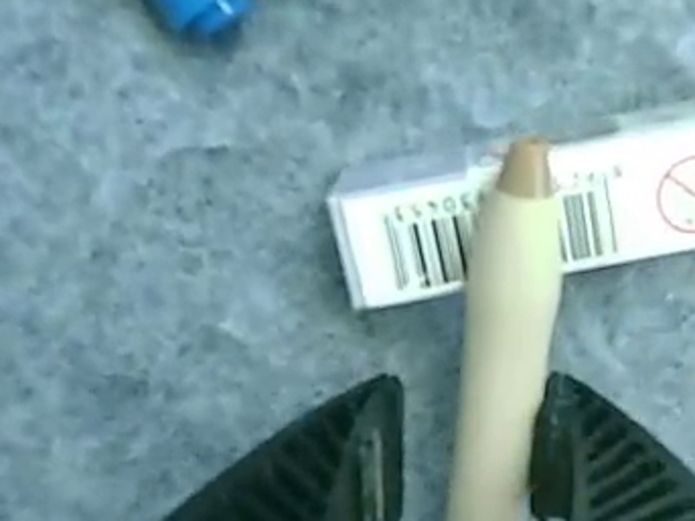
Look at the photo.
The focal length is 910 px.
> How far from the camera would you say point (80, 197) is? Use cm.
Somewhere near 12.9 cm.
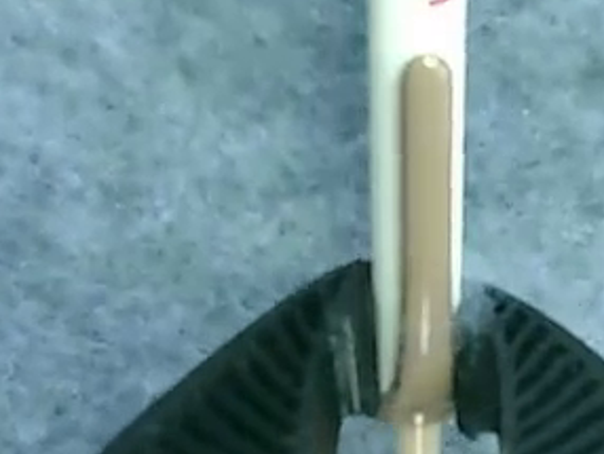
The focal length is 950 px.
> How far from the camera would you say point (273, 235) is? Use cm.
Somewhere near 14.1 cm.
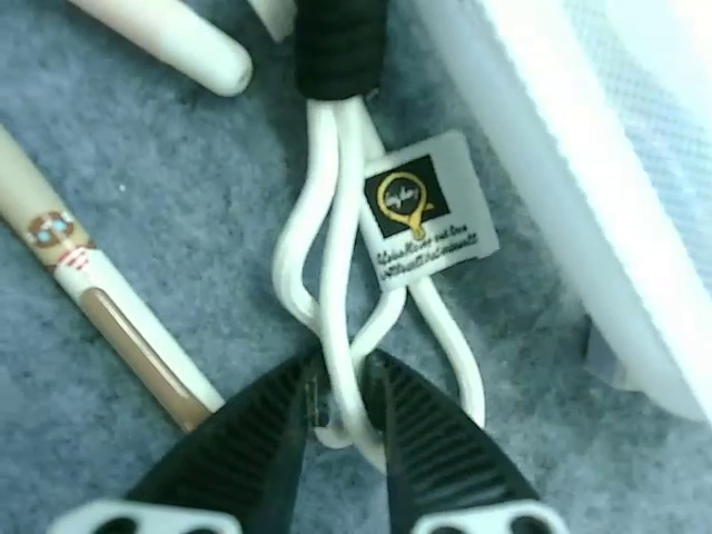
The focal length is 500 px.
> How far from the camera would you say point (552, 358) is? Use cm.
Somewhere near 12.2 cm.
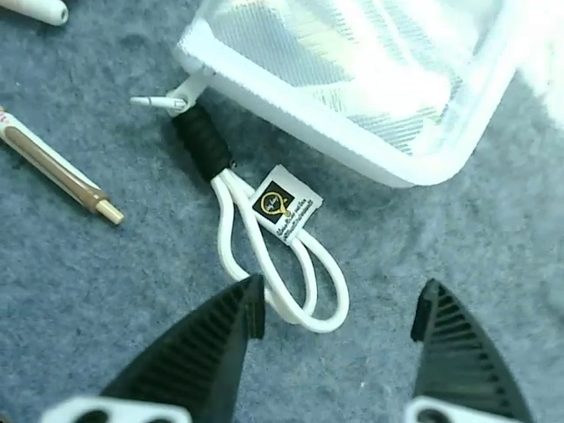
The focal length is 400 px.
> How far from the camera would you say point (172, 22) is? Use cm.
Somewhere near 18.2 cm.
